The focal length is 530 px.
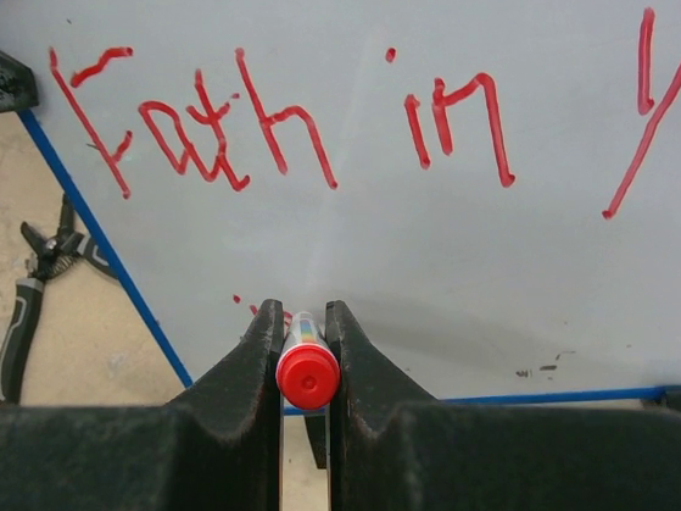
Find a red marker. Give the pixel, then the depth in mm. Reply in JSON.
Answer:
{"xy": [307, 371], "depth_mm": 94}

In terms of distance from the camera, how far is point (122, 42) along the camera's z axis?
0.159m

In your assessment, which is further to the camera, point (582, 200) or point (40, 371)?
point (40, 371)

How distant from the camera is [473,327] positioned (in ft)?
0.698

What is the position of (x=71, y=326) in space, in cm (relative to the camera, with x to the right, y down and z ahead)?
(-18.5, 4.8, 35.1)

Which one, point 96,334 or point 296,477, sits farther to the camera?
point 96,334

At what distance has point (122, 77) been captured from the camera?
0.545ft

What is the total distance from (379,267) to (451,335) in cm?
4.4

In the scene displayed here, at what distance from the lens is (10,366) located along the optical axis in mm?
337

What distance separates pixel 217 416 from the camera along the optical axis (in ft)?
0.249

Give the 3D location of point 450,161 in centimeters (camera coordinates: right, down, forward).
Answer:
(3.5, -3.0, 17.2)

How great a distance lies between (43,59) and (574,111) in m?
0.166

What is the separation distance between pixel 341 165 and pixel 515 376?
0.120 meters

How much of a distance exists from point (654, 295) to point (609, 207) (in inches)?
1.68

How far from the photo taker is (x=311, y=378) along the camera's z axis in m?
0.095

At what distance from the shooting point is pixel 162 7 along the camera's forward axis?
0.152 meters

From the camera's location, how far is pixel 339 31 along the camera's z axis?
0.497 ft

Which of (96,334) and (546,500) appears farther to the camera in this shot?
(96,334)
